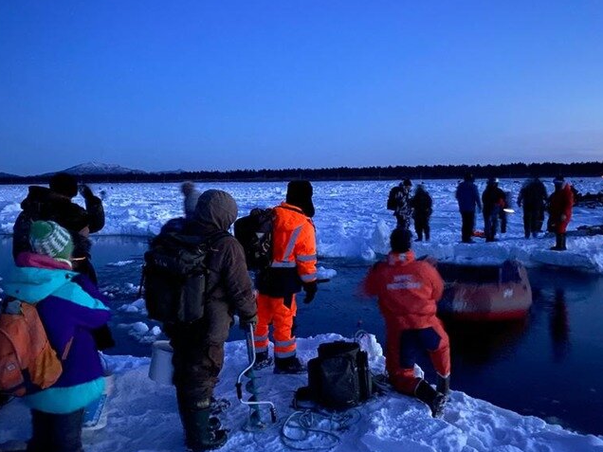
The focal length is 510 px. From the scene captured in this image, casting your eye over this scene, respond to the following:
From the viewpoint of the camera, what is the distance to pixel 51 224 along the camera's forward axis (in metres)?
2.63

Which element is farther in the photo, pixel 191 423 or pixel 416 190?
pixel 416 190

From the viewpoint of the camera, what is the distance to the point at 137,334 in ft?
22.4

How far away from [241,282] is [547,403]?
3.31 m

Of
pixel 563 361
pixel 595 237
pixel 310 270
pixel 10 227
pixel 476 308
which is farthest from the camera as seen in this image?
pixel 10 227

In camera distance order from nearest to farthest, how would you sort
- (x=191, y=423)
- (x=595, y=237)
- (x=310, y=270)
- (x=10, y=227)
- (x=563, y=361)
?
1. (x=191, y=423)
2. (x=310, y=270)
3. (x=563, y=361)
4. (x=595, y=237)
5. (x=10, y=227)

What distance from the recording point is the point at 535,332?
6594 millimetres

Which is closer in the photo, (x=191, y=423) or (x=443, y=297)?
(x=191, y=423)

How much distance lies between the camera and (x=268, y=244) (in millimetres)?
4111

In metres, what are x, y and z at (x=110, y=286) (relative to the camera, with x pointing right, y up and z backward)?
(-3.62, -1.15, -9.69)

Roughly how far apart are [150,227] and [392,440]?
16.5 meters

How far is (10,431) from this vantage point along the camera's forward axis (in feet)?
11.9

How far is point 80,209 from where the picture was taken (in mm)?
4300

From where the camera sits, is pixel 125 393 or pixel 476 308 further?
pixel 476 308

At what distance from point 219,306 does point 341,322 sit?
4.31m

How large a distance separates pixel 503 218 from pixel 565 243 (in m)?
2.97

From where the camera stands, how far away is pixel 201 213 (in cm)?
318

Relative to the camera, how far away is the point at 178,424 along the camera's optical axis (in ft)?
12.2

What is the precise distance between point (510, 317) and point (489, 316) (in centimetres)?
34

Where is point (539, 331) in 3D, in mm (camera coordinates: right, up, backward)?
(3108, -1372, -6617)

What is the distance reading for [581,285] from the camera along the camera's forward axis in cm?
898

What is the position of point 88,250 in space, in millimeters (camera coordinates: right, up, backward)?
(-1801, -209, -4330)

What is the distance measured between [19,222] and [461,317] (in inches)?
218
